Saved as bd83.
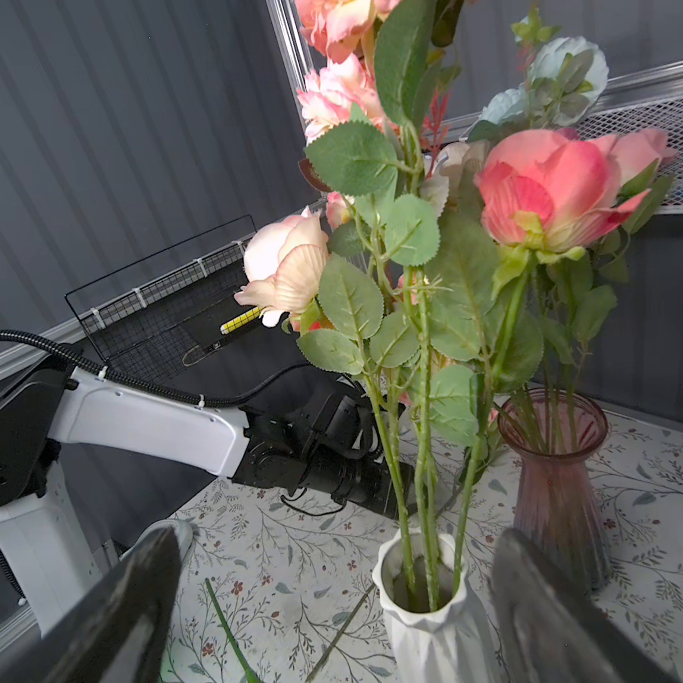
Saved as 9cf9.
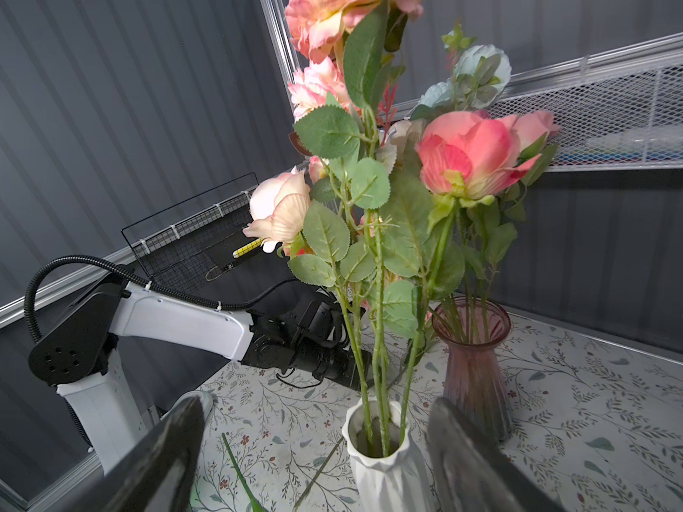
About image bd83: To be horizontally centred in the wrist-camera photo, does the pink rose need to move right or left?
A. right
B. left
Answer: B
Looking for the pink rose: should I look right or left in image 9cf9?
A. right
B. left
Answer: A
